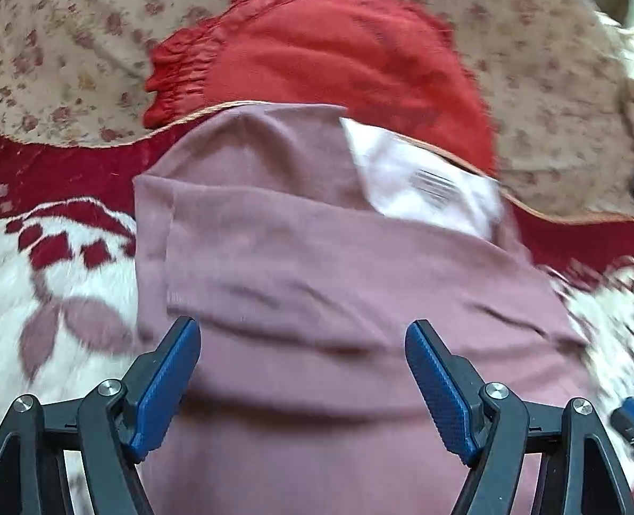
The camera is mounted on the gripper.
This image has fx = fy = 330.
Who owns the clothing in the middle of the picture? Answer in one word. Unknown
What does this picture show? It shows dark gripper fingers with blue pads in front of a folded mauve cloth item lying on a patterned cover.
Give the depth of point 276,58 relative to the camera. Roughly 0.247m
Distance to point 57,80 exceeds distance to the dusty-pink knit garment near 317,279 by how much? Roughly 0.075m
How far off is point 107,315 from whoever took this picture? Roughly 0.152m
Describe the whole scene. A mauve piece of fabric that looks like folded clothing lies on a soft, cream and dark red patterned cover, with a white printed piece showing near its top. Behind it are a bright red item with a ruffled edge and a beige floral cloth. Dark gripper fingers with blue pads reach in from the bottom of the view.
